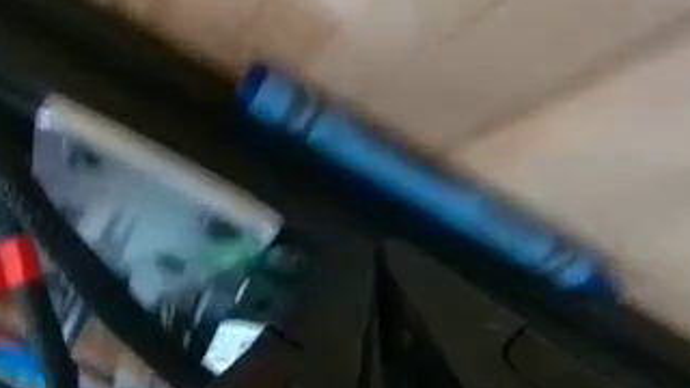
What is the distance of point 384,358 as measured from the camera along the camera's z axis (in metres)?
0.096

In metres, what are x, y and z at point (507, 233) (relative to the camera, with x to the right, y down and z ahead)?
(0.032, 0.008, 0.142)

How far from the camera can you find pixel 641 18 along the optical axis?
88 millimetres

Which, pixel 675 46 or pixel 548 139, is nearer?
pixel 675 46

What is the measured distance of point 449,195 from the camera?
138 millimetres

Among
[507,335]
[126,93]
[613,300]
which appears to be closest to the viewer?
[507,335]

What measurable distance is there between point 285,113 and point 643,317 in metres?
0.099

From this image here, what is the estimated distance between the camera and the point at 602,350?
0.527ft

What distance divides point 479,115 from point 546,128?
0.037ft

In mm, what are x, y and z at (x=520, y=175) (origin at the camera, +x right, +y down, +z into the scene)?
(33, -4, 134)

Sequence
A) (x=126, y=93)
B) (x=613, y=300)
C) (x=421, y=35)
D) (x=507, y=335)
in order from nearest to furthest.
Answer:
(x=507, y=335), (x=421, y=35), (x=126, y=93), (x=613, y=300)

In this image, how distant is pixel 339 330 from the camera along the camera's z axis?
7.4cm

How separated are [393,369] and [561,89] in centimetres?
4.9

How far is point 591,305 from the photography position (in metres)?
0.158

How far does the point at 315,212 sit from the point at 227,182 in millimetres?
18

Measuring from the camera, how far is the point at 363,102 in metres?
0.130

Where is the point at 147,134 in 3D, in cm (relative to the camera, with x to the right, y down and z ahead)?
(-3.6, -1.1, 12.7)

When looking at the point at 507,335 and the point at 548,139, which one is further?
the point at 548,139

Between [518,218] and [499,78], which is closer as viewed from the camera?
[499,78]

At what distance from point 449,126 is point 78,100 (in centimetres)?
6.7

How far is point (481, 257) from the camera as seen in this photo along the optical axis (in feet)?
0.484

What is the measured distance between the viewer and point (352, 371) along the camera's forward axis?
0.066 meters
